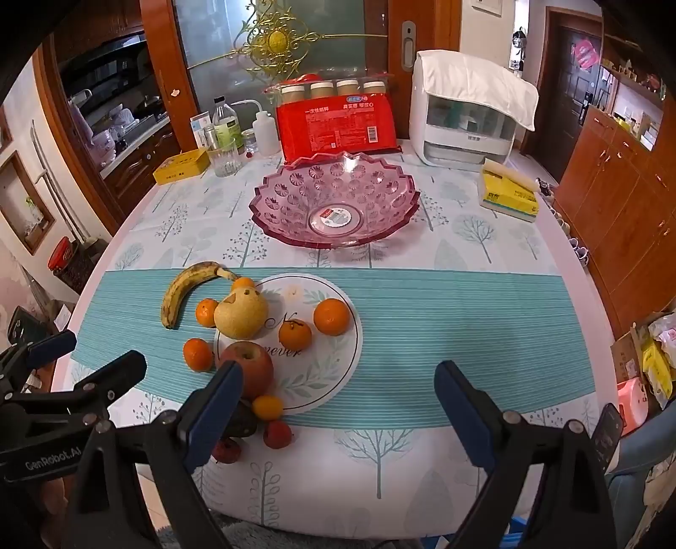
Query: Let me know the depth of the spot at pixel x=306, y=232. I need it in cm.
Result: 43.1 centimetres
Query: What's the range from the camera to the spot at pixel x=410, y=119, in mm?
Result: 560 millimetres
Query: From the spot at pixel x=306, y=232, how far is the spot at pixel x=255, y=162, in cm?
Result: 35.3 centimetres
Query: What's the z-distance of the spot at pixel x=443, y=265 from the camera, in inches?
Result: 15.3 inches
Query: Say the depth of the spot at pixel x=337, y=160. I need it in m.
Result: 0.478 metres
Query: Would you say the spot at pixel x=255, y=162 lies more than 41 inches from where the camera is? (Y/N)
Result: N
